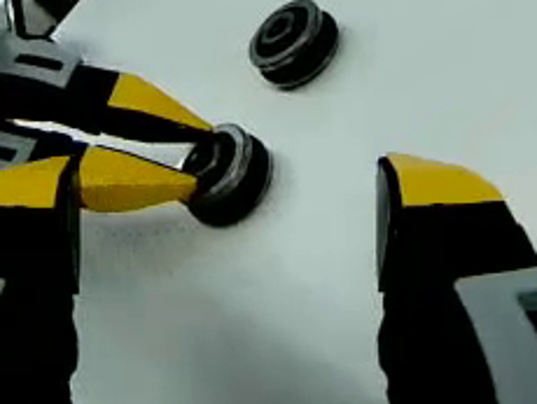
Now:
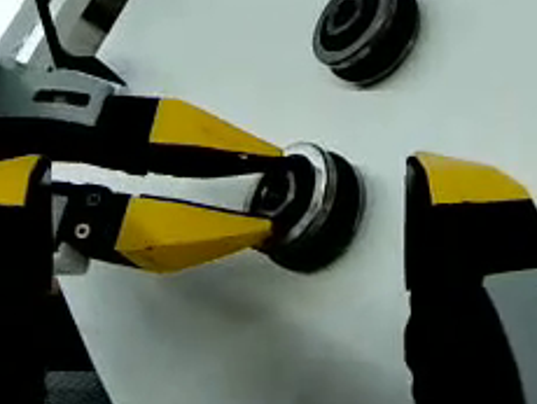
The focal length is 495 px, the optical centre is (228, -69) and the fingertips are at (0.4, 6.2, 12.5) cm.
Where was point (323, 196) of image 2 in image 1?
[238, 164]
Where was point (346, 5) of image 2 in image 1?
[280, 22]
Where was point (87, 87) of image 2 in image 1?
[61, 56]
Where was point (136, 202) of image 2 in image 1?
[92, 150]
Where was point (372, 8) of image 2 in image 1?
[300, 27]
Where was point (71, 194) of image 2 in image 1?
[40, 138]
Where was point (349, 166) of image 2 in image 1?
[263, 147]
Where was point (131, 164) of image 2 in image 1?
[90, 126]
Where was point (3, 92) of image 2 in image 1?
out of view
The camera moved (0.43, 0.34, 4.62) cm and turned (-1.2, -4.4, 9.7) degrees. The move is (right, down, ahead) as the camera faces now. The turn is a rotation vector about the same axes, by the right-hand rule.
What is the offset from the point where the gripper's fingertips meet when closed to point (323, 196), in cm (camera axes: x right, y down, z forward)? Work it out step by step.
Match in image 1: (238, 164)
Lens distortion: too large to triangulate
Depth by eye ~ 13.1 cm
Right of the camera ~ 2.8 cm
Down from the camera ~ 7.9 cm
From the fingertips = (right, down, depth) - fingertips = (2.8, 7.9, 13.1) - (0.4, 6.2, 12.5) = (2.4, 1.7, 0.6) cm
Between the fingers? maybe
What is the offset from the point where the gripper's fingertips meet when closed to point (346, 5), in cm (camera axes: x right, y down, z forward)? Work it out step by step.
Match in image 1: (280, 22)
Lens distortion: too large to triangulate
Depth by eye ~ 18.8 cm
Right of the camera = (x - centre x) * depth / focal length = (346 - 228) * 18.8 / 495 = 4.5 cm
Down from the camera = (y - centre y) * depth / focal length = (5 - (-69)) * 18.8 / 495 = 2.8 cm
From the fingertips = (right, down, depth) - fingertips = (4.5, 2.8, 18.8) - (0.4, 6.2, 12.5) = (4.1, -3.4, 6.3) cm
Between the fingers? no
